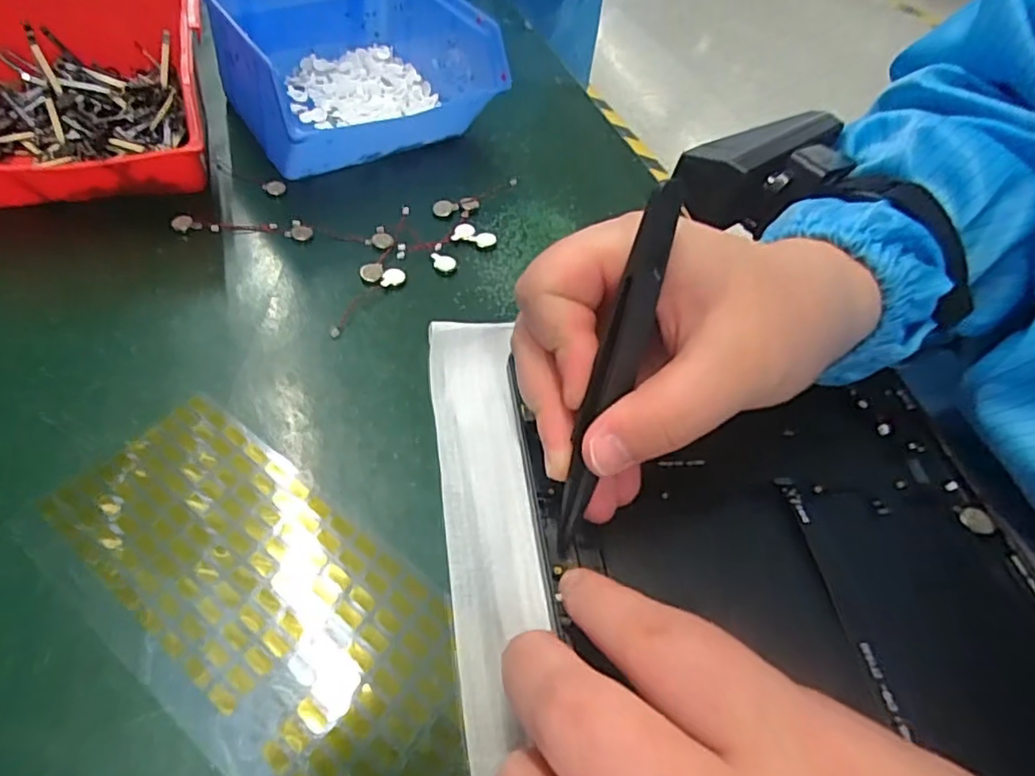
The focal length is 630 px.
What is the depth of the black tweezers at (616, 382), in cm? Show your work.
Edge pixels: (680, 189), (557, 553)
Actual span parallel to the image plane ≈ 11.4 cm
Span in pixels = √((680 - 557)² + (553 - 189)²) = 384 px
Depth = focal length × actual span / span in pixels = 630 × 11.4 / 384 = 18.7 cm
